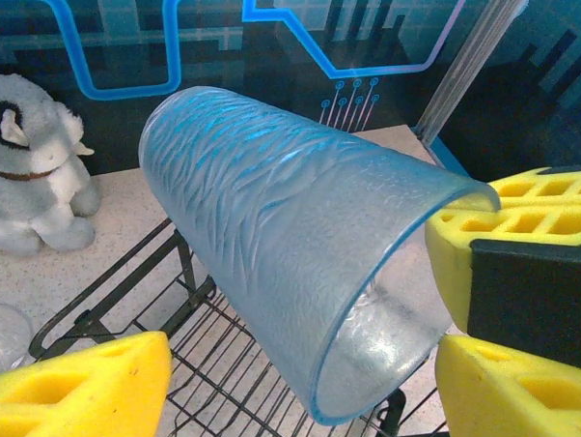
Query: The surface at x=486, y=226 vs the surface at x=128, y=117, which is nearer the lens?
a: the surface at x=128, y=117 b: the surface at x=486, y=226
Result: b
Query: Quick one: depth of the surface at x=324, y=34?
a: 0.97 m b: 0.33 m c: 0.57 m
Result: c
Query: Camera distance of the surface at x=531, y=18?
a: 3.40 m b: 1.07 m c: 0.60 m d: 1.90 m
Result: c
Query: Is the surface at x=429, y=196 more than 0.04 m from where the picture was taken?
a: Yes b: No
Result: a
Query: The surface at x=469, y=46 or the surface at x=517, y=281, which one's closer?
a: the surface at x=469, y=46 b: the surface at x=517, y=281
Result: b
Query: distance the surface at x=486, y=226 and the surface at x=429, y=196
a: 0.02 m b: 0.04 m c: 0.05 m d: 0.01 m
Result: b
